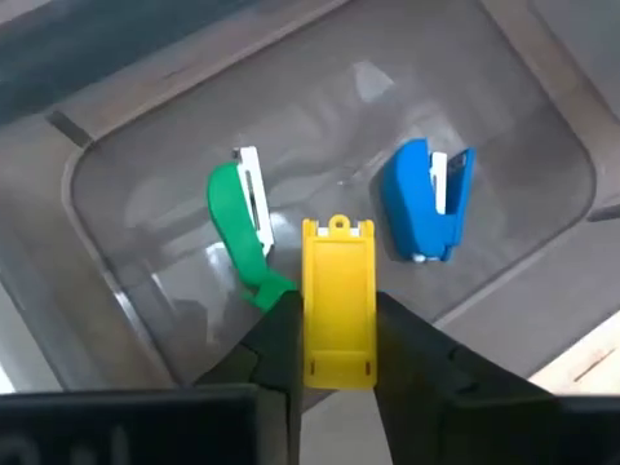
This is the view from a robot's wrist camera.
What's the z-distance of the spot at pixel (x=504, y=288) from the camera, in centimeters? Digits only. 15.5
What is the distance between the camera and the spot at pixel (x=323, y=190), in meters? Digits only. 0.153
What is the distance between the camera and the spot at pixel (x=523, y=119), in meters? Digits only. 0.164
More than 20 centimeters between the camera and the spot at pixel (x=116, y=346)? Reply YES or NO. NO
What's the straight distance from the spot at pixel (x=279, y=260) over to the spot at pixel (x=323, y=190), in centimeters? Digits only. 3.0
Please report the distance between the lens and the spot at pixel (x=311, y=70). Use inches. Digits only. 6.2
